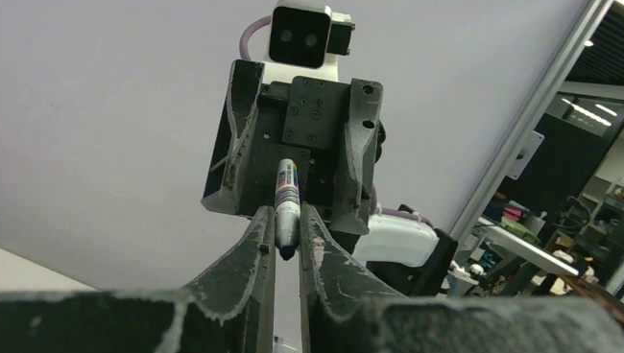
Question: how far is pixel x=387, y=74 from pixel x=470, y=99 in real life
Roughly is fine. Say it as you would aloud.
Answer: One hundred sixty-six millimetres

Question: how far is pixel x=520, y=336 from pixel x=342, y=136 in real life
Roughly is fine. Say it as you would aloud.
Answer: Two hundred thirty millimetres

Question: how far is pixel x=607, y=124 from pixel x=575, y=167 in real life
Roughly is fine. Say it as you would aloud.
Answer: Six thousand seventy-eight millimetres

